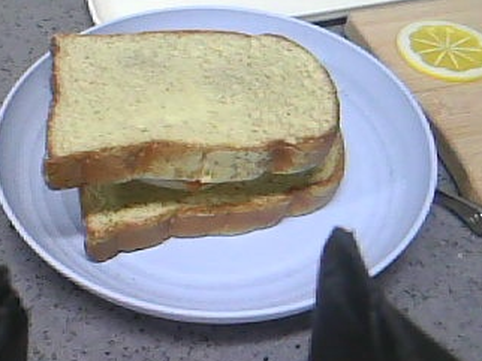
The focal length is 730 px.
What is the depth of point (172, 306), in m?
0.326
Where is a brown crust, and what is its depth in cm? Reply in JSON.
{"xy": [193, 220], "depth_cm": 35.4}
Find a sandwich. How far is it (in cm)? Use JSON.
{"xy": [187, 134], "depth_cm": 32.9}
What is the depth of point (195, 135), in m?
0.328
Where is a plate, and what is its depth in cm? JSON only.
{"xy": [253, 276], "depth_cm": 34.9}
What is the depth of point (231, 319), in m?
0.304
